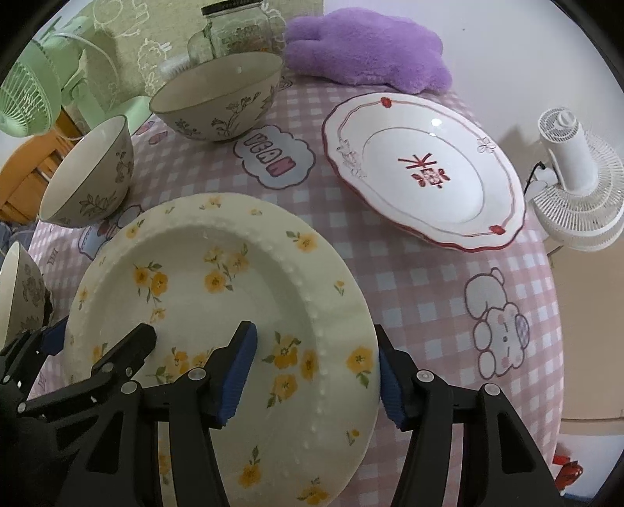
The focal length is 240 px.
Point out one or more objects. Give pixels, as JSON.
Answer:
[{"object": "white fan", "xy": [573, 179]}, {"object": "purple plush toy", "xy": [366, 51]}]

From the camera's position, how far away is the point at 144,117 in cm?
24.7

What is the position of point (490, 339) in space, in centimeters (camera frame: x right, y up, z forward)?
(12.7, -5.1, 12.9)

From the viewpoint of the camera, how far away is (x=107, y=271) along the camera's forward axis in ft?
0.40

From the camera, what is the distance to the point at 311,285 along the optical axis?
0.11m

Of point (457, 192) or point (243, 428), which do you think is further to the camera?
point (457, 192)

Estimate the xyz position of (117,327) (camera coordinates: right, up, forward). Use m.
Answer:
(-0.134, -0.042, 0.124)

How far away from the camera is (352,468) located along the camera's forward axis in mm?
71

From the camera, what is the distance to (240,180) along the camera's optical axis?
0.605ft

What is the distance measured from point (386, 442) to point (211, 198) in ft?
0.61

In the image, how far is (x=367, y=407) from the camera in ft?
0.27

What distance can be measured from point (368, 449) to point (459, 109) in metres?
0.39

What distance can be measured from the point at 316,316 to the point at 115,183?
0.20 m

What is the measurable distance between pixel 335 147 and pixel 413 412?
15.8 centimetres

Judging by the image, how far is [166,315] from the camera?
13.5 centimetres

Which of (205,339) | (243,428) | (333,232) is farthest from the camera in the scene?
(333,232)

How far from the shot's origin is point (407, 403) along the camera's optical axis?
64mm

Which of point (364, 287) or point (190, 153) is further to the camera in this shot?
point (190, 153)
